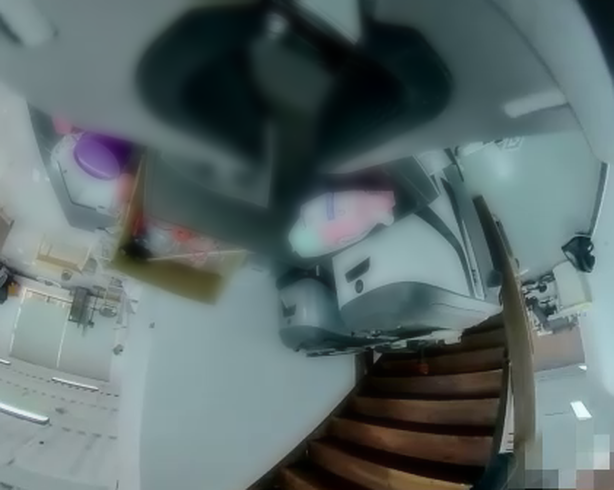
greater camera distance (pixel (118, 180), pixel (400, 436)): Pixel (400, 436).
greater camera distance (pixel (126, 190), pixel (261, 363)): Pixel (261, 363).
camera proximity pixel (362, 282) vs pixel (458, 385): Pixel (362, 282).
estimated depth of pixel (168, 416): 89cm.
